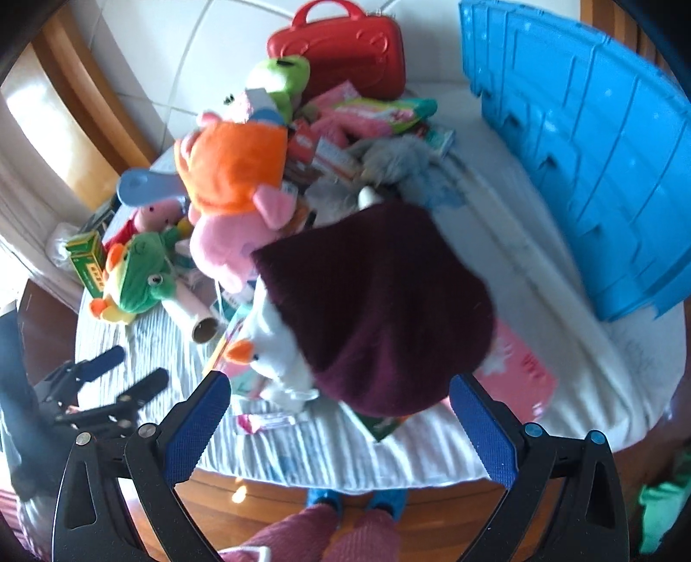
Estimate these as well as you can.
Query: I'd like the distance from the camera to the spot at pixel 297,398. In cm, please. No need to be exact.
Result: approximately 24 cm
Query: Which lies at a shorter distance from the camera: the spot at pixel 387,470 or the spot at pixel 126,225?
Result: the spot at pixel 387,470
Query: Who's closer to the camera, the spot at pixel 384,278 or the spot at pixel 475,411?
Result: the spot at pixel 475,411
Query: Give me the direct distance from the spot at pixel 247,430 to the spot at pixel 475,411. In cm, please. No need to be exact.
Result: approximately 26 cm
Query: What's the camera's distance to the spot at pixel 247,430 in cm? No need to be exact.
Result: approximately 26 cm
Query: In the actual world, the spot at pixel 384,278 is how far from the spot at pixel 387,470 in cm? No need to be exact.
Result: approximately 19 cm
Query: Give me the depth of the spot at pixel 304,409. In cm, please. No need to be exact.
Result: approximately 26 cm
